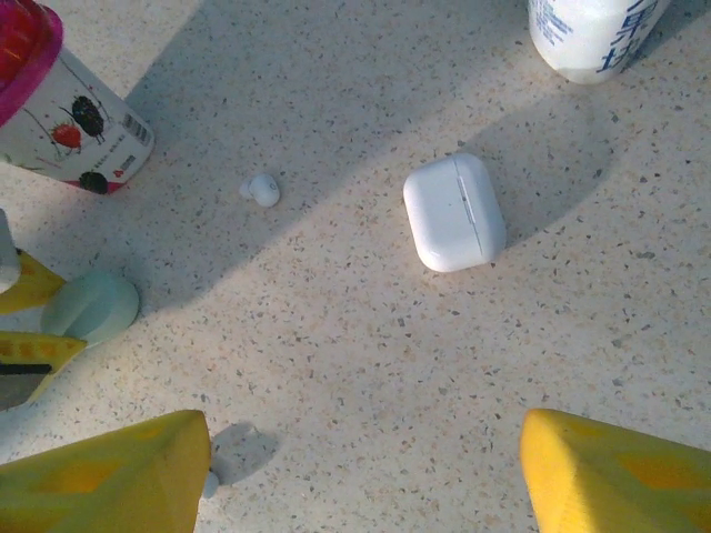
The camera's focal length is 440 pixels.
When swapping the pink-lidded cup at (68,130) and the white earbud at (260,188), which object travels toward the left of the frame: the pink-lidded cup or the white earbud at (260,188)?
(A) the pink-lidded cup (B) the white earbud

B

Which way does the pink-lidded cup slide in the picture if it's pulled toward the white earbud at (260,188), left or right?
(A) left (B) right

B

